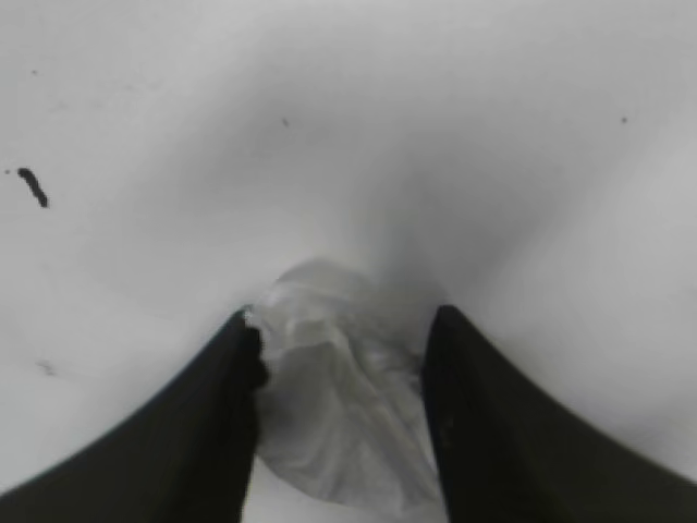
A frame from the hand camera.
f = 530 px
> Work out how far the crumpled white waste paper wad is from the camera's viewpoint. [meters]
0.117
